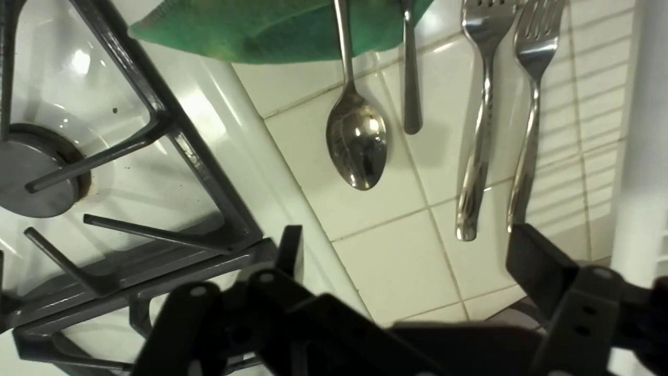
Question: The slim utensil handle @ x=412, y=99 is how far from the camera, in cm? Leave out the unit.
Answer: 23.9

Question: How long would a straight line from the spoon @ x=357, y=138 to the slim utensil handle @ x=412, y=99 be, in cm? Leave out the unit.
Answer: 4.3

Question: The spot at x=214, y=120 to the spot at x=216, y=69, how far, in cm? Leave out the unit.
Answer: 3.4

Question: Compute the depth of the spoon @ x=357, y=138 in camera coordinates. (in cm) Leave out the unit.
Answer: 23.4

Question: Are the camera and the spot at x=223, y=79 separated by more than 48 cm? Reply YES or NO.
Answer: NO.

